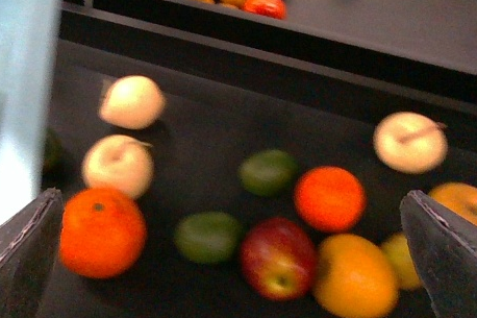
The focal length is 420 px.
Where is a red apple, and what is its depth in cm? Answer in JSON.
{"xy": [276, 250], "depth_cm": 42.6}
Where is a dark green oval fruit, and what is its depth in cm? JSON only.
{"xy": [207, 237], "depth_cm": 46.0}
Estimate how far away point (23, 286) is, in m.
0.081
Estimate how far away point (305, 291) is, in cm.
43.5
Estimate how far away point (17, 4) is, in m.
0.247
